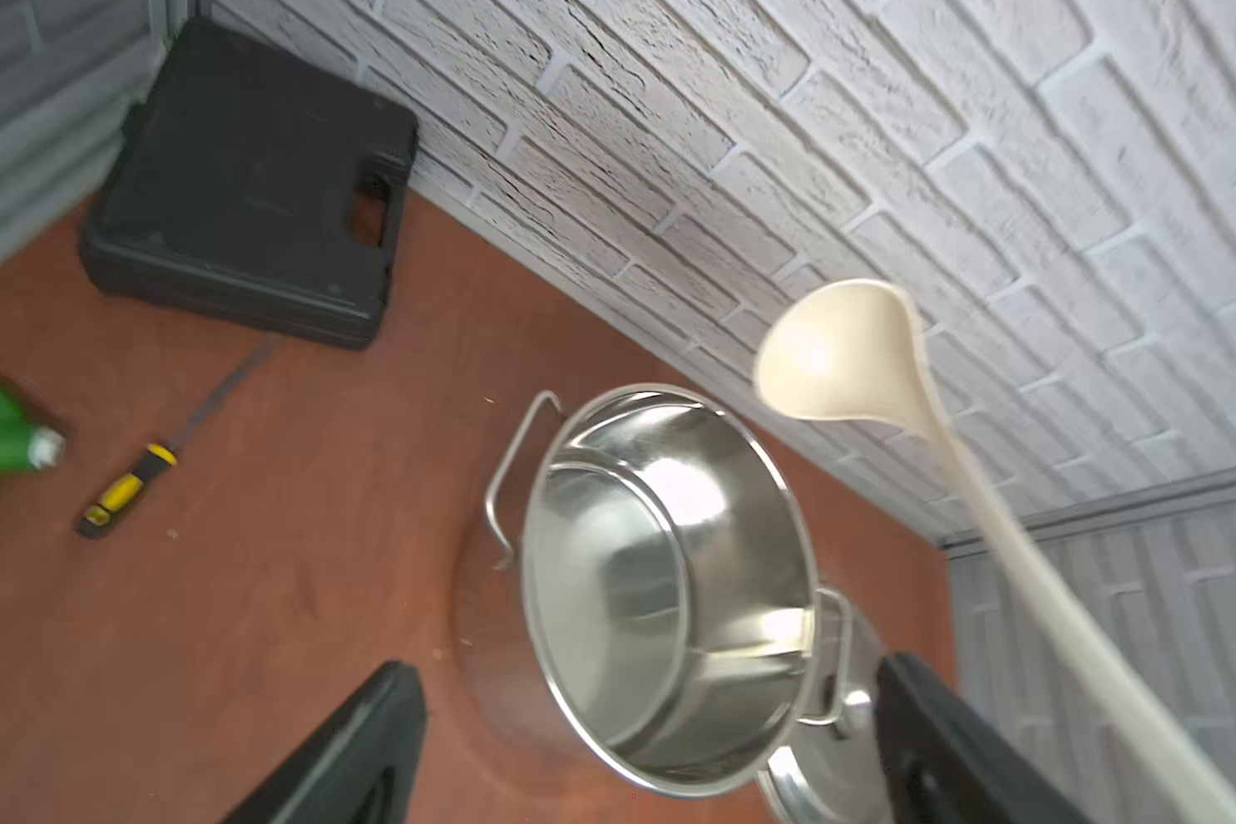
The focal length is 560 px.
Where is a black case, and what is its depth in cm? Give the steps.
Location: (258, 146)
Endpoints: (222, 318), (285, 52)
Apparent span = sqrt((285 - 222)^2 + (318 - 52)^2) = 273 px
True span ≈ 22.8 cm
Depth = focal length * true span / apparent span = 560 * 22.8 / 273 = 46.8 cm
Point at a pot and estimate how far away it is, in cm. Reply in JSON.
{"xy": [635, 648], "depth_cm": 53.2}
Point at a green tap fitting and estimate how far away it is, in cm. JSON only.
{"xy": [2, 441], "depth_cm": 33.4}
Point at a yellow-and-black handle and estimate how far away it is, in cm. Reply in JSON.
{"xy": [158, 458], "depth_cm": 38.4}
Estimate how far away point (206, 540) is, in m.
0.39
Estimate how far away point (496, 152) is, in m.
0.59
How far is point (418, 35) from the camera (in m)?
0.52
